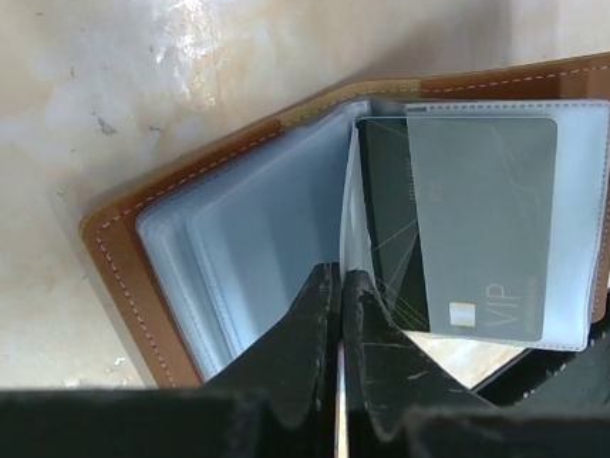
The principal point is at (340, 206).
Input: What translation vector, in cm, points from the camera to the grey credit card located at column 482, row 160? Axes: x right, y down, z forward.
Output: (3.9, -1.3, 16.8)
